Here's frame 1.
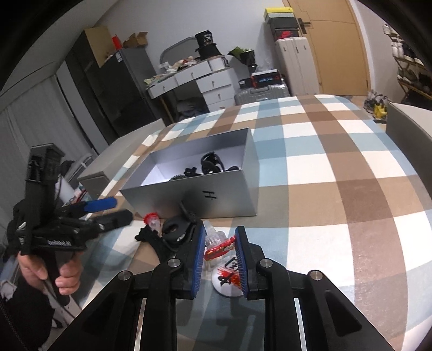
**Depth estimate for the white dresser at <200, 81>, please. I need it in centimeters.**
Approximately 140.9 cm

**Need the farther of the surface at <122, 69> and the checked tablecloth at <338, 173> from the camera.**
The surface at <122, 69>

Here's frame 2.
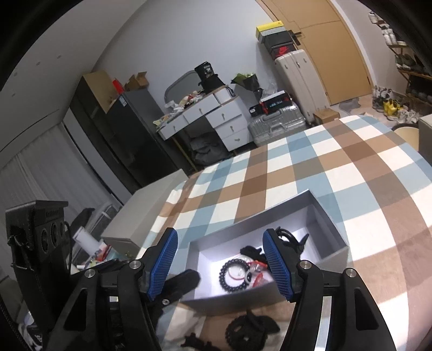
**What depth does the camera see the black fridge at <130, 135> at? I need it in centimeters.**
Approximately 186.3 cm

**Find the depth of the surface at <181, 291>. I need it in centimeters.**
Approximately 10.8 cm

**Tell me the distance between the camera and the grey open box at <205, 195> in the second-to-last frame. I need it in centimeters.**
Approximately 17.2 cm

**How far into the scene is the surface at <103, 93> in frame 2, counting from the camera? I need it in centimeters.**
Approximately 169.9 cm

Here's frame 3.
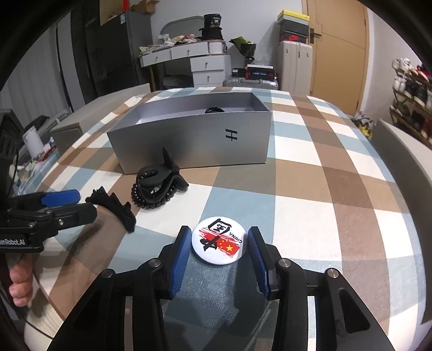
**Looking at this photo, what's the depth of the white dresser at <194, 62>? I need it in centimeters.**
Approximately 127.4 cm

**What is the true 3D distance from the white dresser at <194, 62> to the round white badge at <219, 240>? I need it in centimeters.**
Approximately 172.7 cm

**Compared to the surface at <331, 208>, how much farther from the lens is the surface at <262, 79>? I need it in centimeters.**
Approximately 97.6 cm

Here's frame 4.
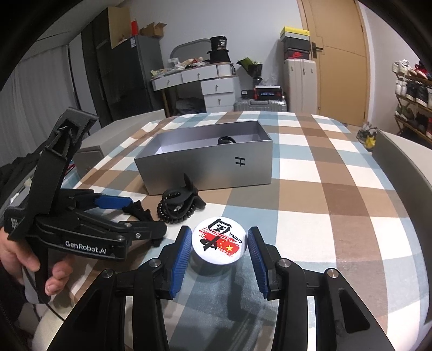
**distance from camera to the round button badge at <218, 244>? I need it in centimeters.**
Approximately 11.6 cm

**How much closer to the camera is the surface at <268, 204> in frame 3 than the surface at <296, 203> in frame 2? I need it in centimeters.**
4.3 cm

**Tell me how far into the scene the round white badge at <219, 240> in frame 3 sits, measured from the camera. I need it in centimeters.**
Approximately 11.9 cm

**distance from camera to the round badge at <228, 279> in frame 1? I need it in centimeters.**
Approximately 12.9 cm

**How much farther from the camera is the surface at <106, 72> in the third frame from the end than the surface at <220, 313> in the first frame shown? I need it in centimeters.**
161.6 cm

